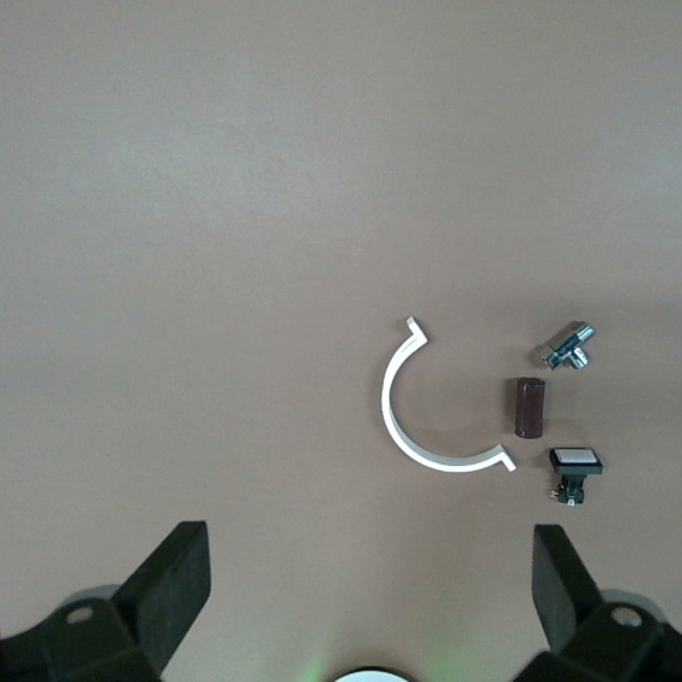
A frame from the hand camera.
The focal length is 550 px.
Measured from the camera, the brown block located at (529,407) is 0.58 m away.
Measured against the claw, the brown block located at (529,407) lies right.
